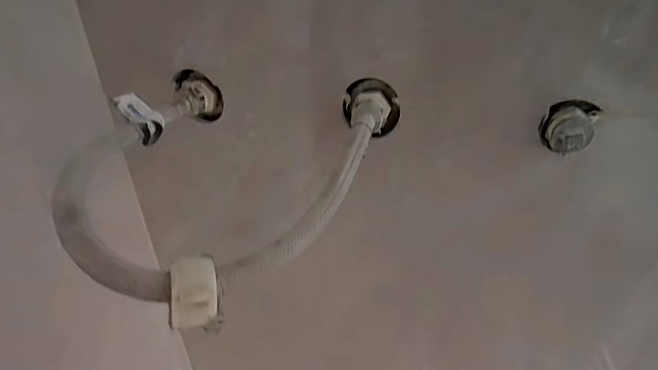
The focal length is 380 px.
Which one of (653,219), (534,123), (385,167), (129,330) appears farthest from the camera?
(653,219)

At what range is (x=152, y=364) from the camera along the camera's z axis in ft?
2.143

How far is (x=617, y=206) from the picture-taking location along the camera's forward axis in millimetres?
1194

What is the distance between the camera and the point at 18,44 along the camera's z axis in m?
0.271

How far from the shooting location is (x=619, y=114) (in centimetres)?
115.2

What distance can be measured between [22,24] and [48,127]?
0.077 m

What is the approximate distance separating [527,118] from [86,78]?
0.357 metres

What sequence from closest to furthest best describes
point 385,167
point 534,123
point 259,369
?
point 534,123, point 385,167, point 259,369

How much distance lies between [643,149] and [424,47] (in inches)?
46.71

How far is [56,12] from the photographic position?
292mm

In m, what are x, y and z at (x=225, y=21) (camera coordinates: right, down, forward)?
(-0.079, -0.126, 0.288)

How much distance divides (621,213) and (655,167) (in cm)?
19.0

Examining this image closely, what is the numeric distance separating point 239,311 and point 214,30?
62.5cm

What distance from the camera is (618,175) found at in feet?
3.818

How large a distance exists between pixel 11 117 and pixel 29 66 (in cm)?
4.0

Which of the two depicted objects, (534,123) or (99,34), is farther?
(99,34)

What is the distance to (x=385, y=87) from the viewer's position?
0.936ft

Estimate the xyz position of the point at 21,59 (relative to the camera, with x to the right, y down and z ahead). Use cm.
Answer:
(-22.4, -9.1, 27.4)

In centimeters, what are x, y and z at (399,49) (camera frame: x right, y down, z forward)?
(5.0, -9.6, 26.5)

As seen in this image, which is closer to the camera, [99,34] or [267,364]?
[99,34]

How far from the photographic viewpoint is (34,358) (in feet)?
1.694

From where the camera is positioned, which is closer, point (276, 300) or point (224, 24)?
point (224, 24)

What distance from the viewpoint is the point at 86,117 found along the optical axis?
33.4 centimetres
